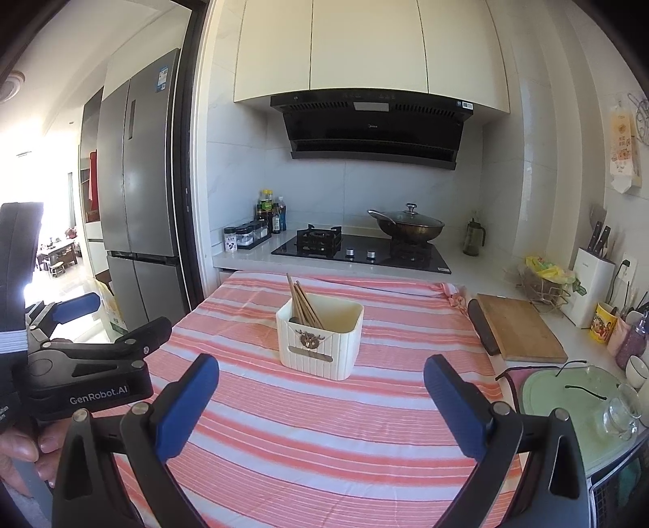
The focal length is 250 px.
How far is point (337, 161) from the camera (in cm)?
129.1
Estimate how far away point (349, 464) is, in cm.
31.1
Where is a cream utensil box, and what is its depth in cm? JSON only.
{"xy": [327, 352], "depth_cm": 46.4}
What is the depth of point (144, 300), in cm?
122.7
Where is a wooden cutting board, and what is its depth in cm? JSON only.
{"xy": [523, 338], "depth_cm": 45.7}
